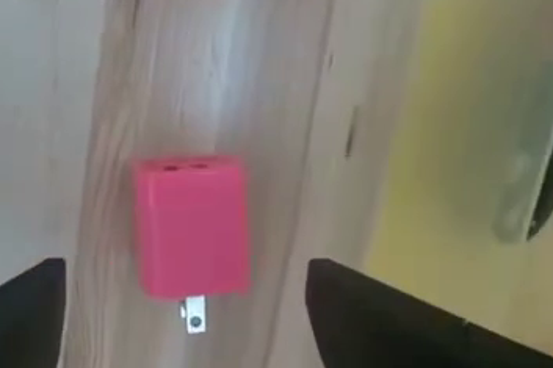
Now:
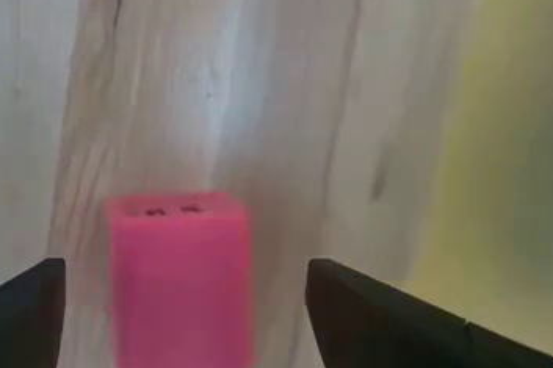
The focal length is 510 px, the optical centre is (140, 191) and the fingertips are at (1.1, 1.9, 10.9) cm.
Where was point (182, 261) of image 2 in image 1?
[194, 205]
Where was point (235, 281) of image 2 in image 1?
[236, 218]
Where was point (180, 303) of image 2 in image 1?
[193, 236]
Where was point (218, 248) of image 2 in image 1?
[223, 193]
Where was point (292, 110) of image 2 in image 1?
[279, 85]
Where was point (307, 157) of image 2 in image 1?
[292, 123]
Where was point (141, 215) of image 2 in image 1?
[160, 170]
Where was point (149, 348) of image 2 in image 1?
[168, 272]
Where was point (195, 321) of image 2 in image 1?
[204, 250]
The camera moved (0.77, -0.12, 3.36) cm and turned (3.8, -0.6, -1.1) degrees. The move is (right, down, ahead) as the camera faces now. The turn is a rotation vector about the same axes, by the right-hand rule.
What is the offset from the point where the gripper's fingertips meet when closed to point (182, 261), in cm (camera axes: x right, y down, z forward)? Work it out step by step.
Same point in image 1: (194, 205)
Lens distortion: small
With the camera's turn undone = (194, 205) rotated by (-3.8, 0.6, 1.1) degrees = (199, 240)
Shift in y = 240 − 261 = -21 px
Pixels from centre = 240 − 191 = 49 px
Depth = (focal length × move down − pixels from centre × move ahead) / shift = (510 × (-0.12) − 49 × 3.36) / (-21) = (-61.2 − 164.64) / (-21) = -225.84 / (-21) = 10.8 cm
Right of the camera = (x − centre x) × depth / focal length = (182 − 140) × 10.8 / 510 = 0.9 cm
Down from the camera = (y − centre y) × depth / focal length = (261 − 191) × 10.8 / 510 = 1.5 cm
Offset = (right, down, depth) − fingertips = (0.9, 1.5, 10.8) − (1.1, 1.9, 10.9) = (-0.2, -0.4, -0.1) cm
Would the fingertips close on that exact spot? yes
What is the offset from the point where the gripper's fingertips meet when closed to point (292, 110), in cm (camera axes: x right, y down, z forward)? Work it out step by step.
Same point in image 1: (279, 85)
Lens distortion: small, but the parallax is too slight for a reliable depth
Depth by eye ≈ 14.5 cm
Right of the camera = (x − centre x) × depth / focal length = (292 − 140) × 14.5 / 510 = 4.3 cm
Down from the camera = (y − centre y) × depth / focal length = (110 − 191) × 14.5 / 510 = -2.3 cm
Offset = (right, down, depth) − fingertips = (4.3, -2.3, 14.5) − (1.1, 1.9, 10.9) = (3.2, -4.2, 3.6) cm
Would the fingertips close on that exact spot? no
